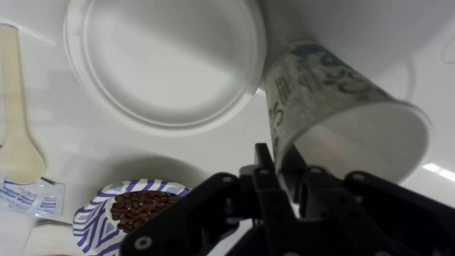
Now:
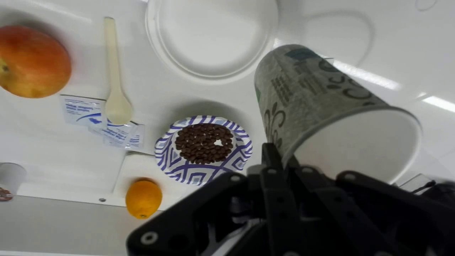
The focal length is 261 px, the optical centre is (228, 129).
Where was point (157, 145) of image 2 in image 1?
[77, 218]
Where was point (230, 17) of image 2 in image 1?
[198, 46]
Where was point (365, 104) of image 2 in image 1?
moved
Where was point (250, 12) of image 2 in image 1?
[228, 42]
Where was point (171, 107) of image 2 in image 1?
[106, 163]
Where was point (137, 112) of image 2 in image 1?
[53, 166]
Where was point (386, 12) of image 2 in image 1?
[403, 63]
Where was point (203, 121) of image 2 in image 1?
[149, 187]
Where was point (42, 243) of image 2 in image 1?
out of view
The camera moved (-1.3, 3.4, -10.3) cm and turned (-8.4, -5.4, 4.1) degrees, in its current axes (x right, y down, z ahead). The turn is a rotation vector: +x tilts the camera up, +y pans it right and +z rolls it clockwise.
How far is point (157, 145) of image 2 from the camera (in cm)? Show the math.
Match in image 1: (77, 218)
Lens distortion: small
With the camera's turn undone = (77, 218) rotated by (8.4, 5.4, -4.1) degrees = (118, 183)
Parallax in x = 118 - 157 = -39 px
Pixels from centre = 118 - 228 = -110 px
Depth = (focal length * move right - pixels from centre * move ahead) / parallax = (261 * (-1.3) - (-110) * (-10.3)) / (-39) = (-339.3 - 1133) / (-39) = -1472.3 / (-39) = 37.8 cm
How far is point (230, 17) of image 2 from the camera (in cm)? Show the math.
Match in image 1: (198, 46)
Lens distortion: small
With the camera's turn undone = (198, 46) rotated by (8.4, 5.4, -4.1) degrees = (214, 4)
Parallax in x = 214 - 230 = -16 px
Pixels from centre = 214 - 228 = -14 px
Depth = (focal length * move right - pixels from centre * move ahead) / parallax = (261 * (-1.3) - (-14) * (-10.3)) / (-16) = (-339.3 - 144.2) / (-16) = -483.5 / (-16) = 30.2 cm
